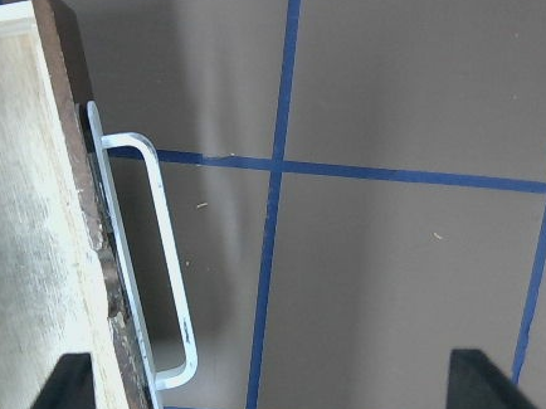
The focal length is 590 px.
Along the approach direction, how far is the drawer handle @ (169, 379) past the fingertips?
10.4 inches
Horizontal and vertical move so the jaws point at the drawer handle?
Left 2.4 inches, then down 5.5 inches
